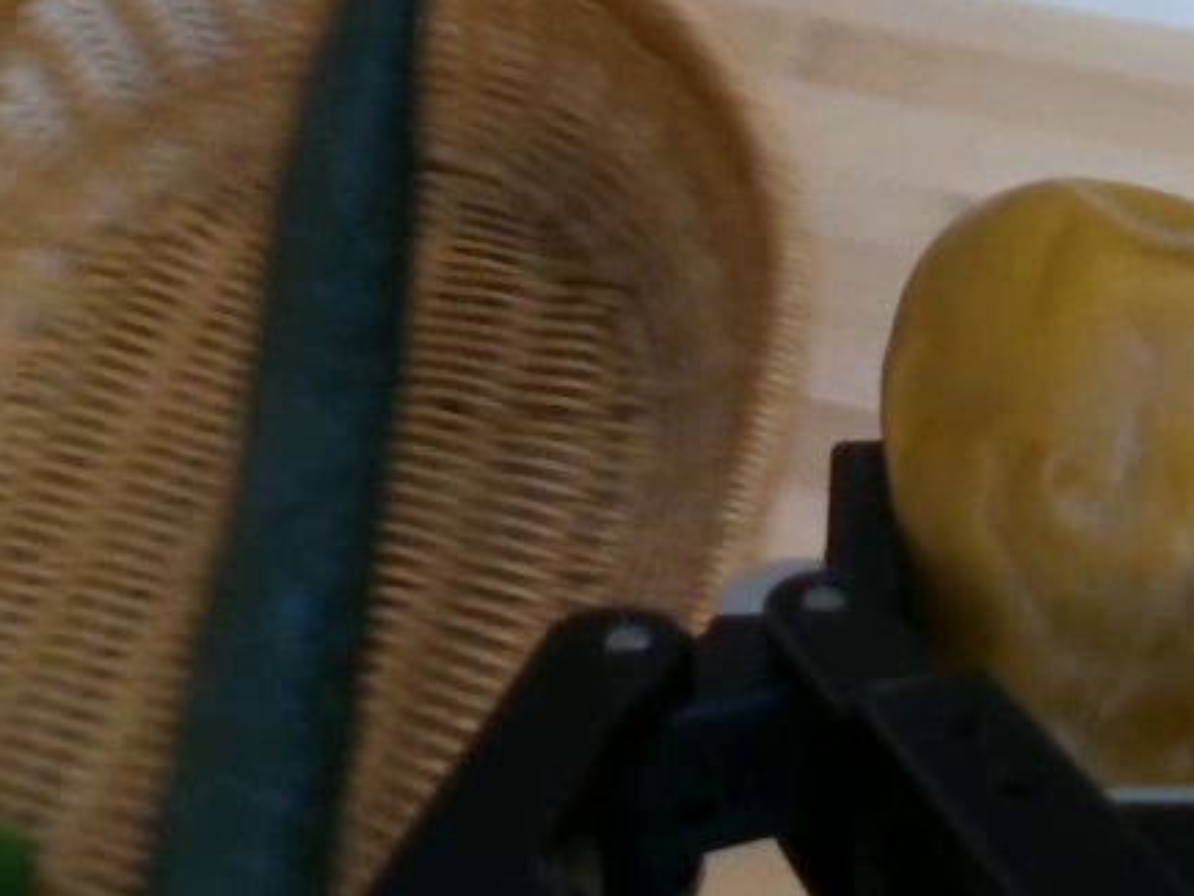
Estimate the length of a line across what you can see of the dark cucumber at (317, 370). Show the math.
Actual span ≈ 3.2 cm
Edge pixels: (253, 361), (397, 383)
Span in pixels = √((397 − 253)² + (383 − 361)²) = 146 px
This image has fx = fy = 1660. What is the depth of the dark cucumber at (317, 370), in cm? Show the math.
Depth = focal length × actual span ÷ span in pixels = 1660 × 3.2 ÷ 146 = 36.4 cm
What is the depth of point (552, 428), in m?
0.425
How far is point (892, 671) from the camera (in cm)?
12.2
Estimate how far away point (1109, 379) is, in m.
0.154
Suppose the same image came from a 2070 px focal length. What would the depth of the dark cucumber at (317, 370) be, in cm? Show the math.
Depth = focal length × actual span ÷ span in pixels = 2070 × 3.2 ÷ 146 = 45.4 cm
